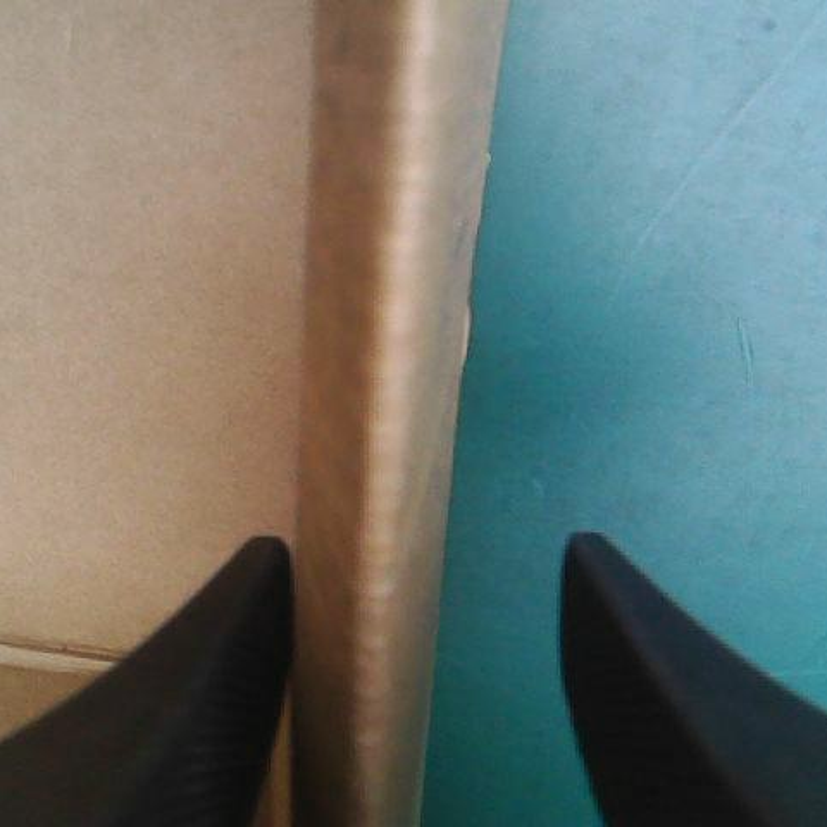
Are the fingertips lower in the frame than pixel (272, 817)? no
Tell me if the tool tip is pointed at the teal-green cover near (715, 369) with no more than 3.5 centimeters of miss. no
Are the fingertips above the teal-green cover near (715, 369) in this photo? no
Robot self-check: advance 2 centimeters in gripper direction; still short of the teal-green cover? yes
